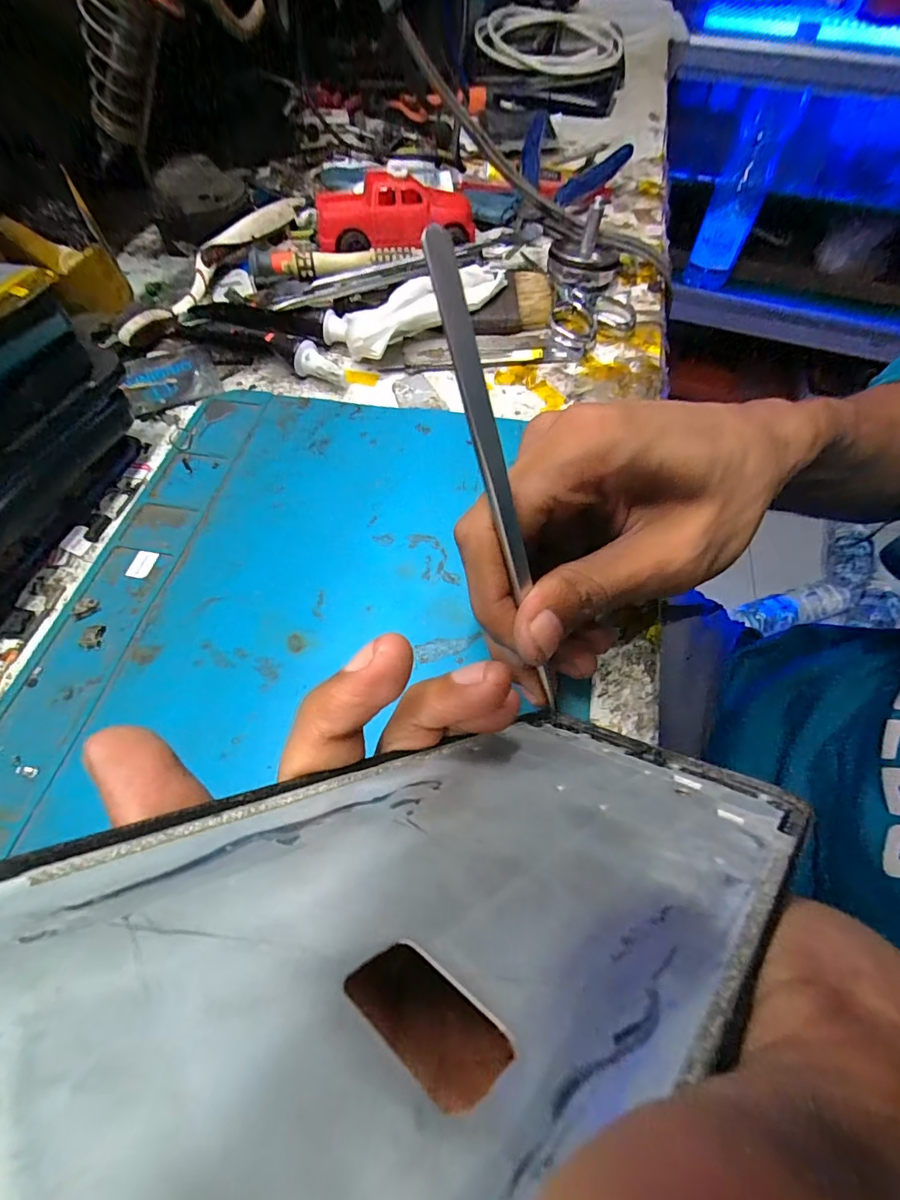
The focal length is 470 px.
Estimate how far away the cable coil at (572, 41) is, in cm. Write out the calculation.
Edge pixels: (474, 34), (624, 53)
Actual size: about 14.7 cm
Size in the image = sqrt((624 - 474)^2 + (53 - 34)^2) = 151 px
Distance = focal length * actual size / size in the image = 470 * 14.7 / 151 = 45.8 cm
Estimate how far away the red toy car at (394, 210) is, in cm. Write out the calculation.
Edge pixels: (316, 215), (471, 206)
Actual size: about 9.2 cm
Size in the image = sqrt((471 - 316)^2 + (215 - 206)^2) = 155 px
Distance = focal length * actual size / size in the image = 470 * 9.2 / 155 = 27.9 cm
